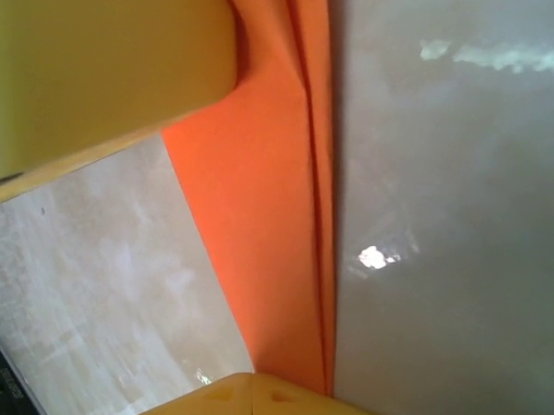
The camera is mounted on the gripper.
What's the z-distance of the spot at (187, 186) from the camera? Roughly 88 millimeters
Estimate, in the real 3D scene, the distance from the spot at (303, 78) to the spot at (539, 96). Roughly 30 millimeters
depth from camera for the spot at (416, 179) Roughly 56 millimeters
